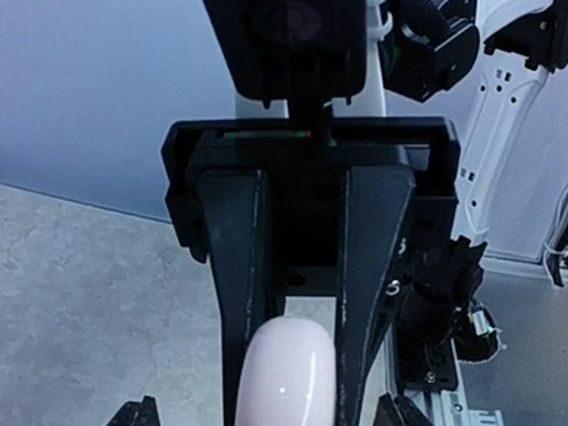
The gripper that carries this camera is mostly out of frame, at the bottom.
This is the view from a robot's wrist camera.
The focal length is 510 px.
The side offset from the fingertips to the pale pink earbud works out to 0.4 cm right.
